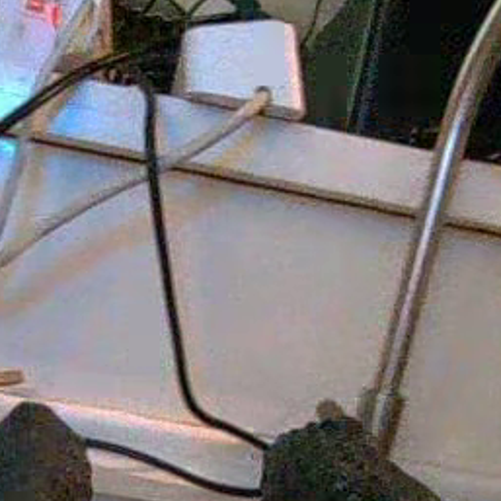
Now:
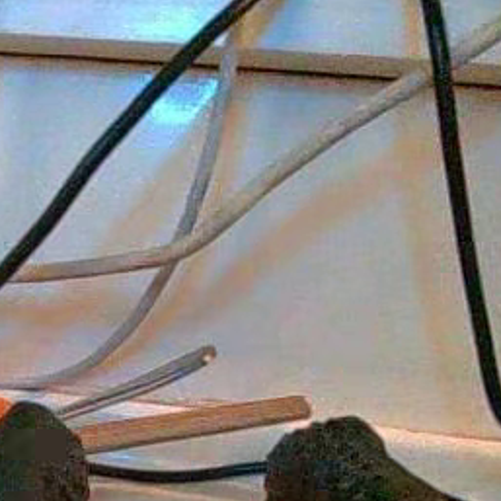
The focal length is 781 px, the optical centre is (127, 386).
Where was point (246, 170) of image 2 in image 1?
[37, 216]
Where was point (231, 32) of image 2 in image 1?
[30, 117]
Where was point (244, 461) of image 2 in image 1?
hidden
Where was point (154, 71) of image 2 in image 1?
out of view
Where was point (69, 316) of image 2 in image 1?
out of view
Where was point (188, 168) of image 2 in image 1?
out of view
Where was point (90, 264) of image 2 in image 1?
out of view
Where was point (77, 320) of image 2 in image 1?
out of view
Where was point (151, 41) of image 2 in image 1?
out of view
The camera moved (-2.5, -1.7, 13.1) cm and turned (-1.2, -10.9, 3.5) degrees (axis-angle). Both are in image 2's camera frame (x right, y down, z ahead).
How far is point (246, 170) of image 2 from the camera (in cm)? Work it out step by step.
In image 1: (37, 216)
Lens distortion: small
Without the rotation = (37, 216) rotated by (1.2, 10.9, -3.5) degrees = (175, 201)
Parallax in x = 175 − 246 = -71 px
Pixels from centre = 175 − 127 = 48 px
Depth = (focal length × move right − pixels from centre × move ahead) / parallax = (781 × (-2.5) − 48 × 13.1) / (-71) = (-1952.5 − 628.8) / (-71) = -2581.3 / (-71) = 36.4 cm
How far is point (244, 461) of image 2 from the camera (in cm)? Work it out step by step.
In image 1: hidden, so can't triangulate
Depth by eye ≈ 38.5 cm
